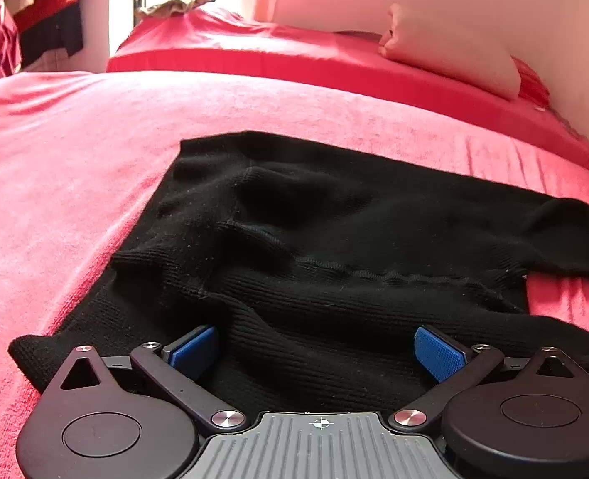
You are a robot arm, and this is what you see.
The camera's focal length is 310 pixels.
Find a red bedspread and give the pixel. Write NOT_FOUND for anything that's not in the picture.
(78, 171)
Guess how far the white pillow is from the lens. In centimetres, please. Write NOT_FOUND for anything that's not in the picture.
It's 77.2 cm away.
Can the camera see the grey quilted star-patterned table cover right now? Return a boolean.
False
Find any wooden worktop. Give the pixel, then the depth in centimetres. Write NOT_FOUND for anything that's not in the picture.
NOT_FOUND
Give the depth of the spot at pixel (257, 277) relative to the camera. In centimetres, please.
17.3 cm or so.
